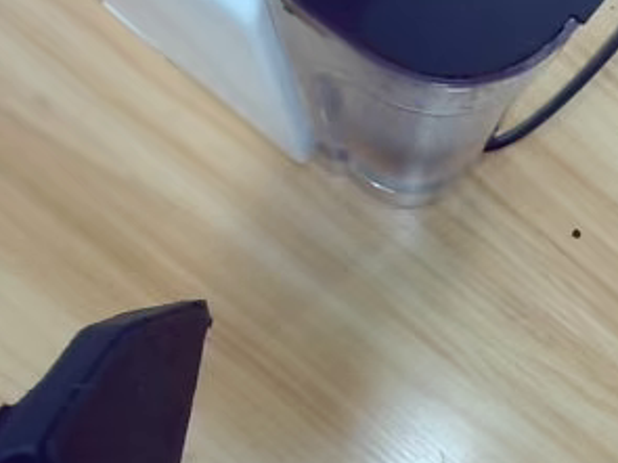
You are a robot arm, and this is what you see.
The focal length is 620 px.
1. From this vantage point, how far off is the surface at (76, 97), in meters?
The camera sees the surface at (76, 97) at a depth of 0.349 m.
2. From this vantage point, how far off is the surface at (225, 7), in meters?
The camera sees the surface at (225, 7) at a depth of 0.196 m.
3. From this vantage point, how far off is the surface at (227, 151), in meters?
The camera sees the surface at (227, 151) at a depth of 0.339 m.
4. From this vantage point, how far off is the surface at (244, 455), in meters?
The camera sees the surface at (244, 455) at a depth of 0.312 m.
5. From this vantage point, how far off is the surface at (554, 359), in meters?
The camera sees the surface at (554, 359) at a depth of 0.308 m.
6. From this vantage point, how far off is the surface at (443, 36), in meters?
The camera sees the surface at (443, 36) at a depth of 0.164 m.
